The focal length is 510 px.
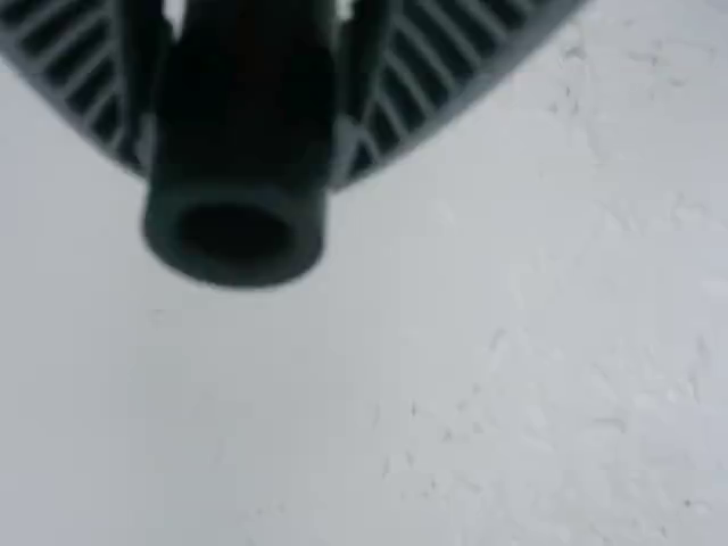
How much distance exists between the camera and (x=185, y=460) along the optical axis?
0.793 feet

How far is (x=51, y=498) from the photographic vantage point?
236mm

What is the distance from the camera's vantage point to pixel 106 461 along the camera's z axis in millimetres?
242
